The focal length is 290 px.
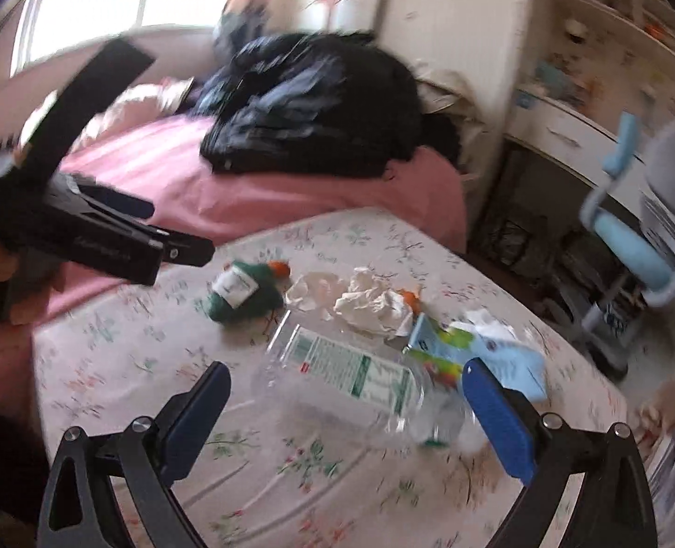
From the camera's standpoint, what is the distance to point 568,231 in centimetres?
104.8

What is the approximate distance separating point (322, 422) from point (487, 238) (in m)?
1.26

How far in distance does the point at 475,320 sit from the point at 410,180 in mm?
328

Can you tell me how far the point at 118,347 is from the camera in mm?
185

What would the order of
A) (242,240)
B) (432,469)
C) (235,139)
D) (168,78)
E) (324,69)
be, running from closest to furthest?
(432,469) → (242,240) → (235,139) → (324,69) → (168,78)

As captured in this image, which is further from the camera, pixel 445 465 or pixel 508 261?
pixel 508 261

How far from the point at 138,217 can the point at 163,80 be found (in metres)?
1.15

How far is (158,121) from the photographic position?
0.67 m

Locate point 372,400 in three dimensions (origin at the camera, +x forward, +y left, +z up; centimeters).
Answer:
(14.1, -1.8, -6.7)

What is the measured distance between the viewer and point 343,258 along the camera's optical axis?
32.8cm

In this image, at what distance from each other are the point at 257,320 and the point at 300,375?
0.375 ft

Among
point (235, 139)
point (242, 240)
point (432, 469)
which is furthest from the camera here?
point (235, 139)

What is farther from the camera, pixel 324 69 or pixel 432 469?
pixel 324 69

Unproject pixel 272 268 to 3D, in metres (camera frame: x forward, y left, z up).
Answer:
(0.270, 0.062, 0.006)

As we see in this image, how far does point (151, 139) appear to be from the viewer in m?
0.50

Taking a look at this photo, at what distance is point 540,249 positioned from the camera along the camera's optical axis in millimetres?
1039

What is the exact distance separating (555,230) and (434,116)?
35.73 inches

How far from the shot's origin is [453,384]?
185 mm

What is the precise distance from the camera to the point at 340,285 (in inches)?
9.83

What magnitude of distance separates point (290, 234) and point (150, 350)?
0.685 ft

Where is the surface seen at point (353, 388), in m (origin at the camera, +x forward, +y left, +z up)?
(0.143, -0.008, -0.060)

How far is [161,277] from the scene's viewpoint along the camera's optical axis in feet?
0.83

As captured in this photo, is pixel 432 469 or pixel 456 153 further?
pixel 456 153
